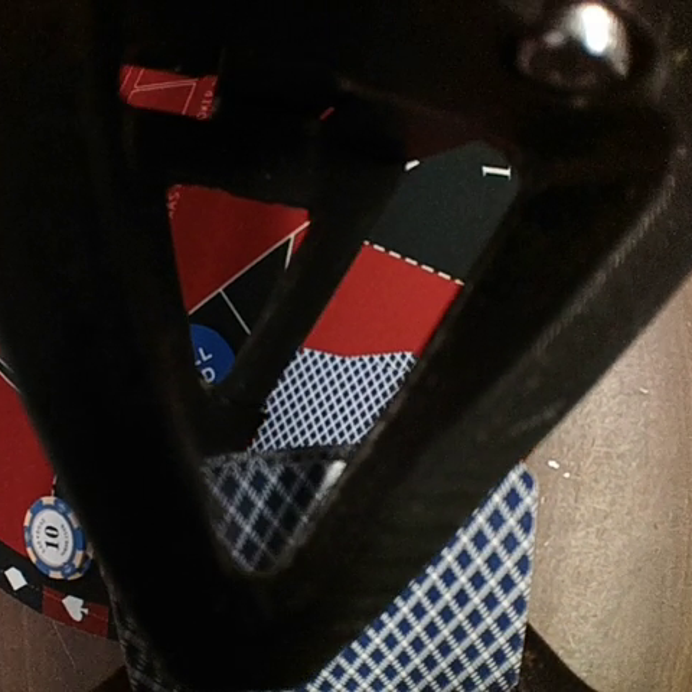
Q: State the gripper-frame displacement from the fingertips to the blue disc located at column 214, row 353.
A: Move 0.056 meters to the left, 0.006 meters up and 0.121 meters forward.
